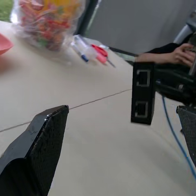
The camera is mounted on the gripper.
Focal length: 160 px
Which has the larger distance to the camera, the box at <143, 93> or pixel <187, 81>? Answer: I think pixel <187, 81>.
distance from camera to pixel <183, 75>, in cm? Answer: Pixel <183, 75> sits about 21.2 cm away.
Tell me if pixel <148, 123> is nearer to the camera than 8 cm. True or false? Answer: False.
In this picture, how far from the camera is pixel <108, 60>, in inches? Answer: Close to 27.6 in.
